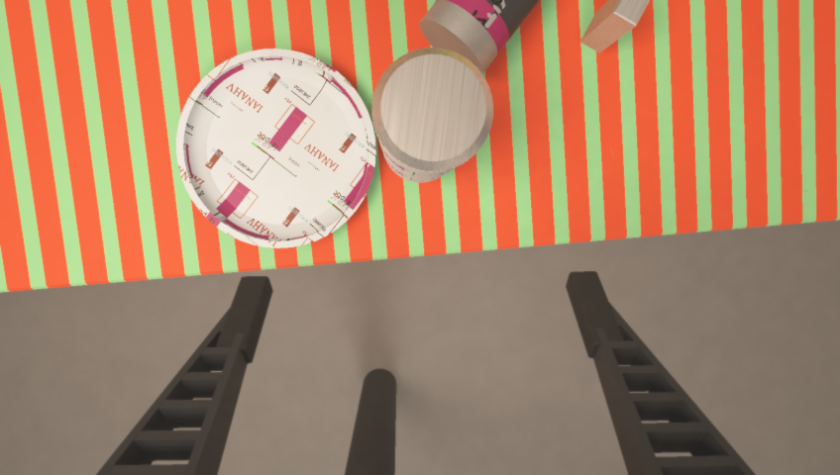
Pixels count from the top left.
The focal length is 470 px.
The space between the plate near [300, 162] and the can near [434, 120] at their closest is 0.4cm.
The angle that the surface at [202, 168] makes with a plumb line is 62 degrees.
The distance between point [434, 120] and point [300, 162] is 15.6cm.
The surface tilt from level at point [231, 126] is 0 degrees.
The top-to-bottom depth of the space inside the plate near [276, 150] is 1.1cm.
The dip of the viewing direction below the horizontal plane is 85 degrees.
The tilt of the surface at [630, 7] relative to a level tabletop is 0 degrees.
